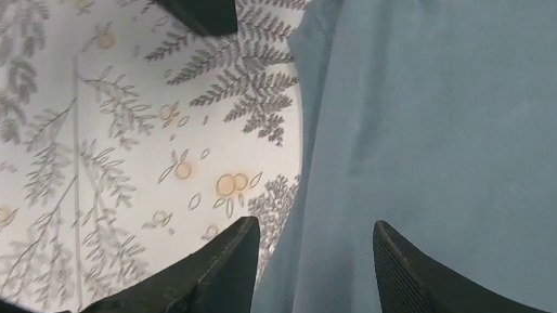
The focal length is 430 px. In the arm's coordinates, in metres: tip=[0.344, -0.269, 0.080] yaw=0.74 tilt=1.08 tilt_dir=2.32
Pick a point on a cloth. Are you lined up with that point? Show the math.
Cloth: at (488, 113)
Spot straight below the gripper: (314, 236)
Error right in the image ≈ 0.084 m
Error up in the image ≈ 0.061 m
Image right, in the arm's axes = (cos(yaw), sin(yaw)) = (cos(0.74), sin(0.74)) = (0.738, 0.674)
Image up, in the arm's axes = (-sin(yaw), cos(yaw)) = (-0.674, 0.738)
Move = error right × image right + error up × image up = 0.084 × (0.738, 0.674) + 0.061 × (-0.674, 0.738) = (0.021, 0.102) m
New position = tip + move = (0.344, -0.269) + (0.021, 0.102) = (0.365, -0.167) m
Length of the move = √(0.021² + 0.102²) = 0.104 m
Lined up (within 0.02 m)? 0.104 ≥ 0.02, so no
